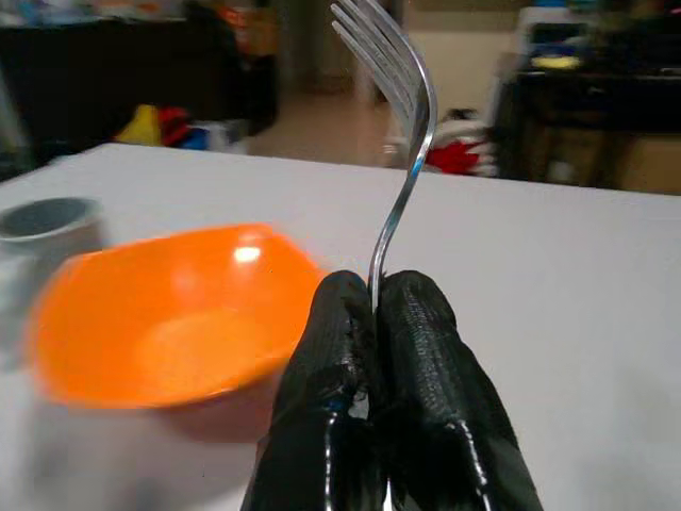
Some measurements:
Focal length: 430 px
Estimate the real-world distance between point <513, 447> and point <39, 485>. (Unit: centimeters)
26.9 cm
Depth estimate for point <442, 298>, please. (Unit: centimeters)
8.5 cm
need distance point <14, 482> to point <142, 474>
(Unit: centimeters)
6.6 cm
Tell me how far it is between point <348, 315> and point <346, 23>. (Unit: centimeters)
8.6 cm
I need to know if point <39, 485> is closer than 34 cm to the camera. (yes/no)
Yes
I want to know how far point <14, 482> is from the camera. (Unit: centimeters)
23.1 cm
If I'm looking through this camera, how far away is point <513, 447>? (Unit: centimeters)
6.0 cm
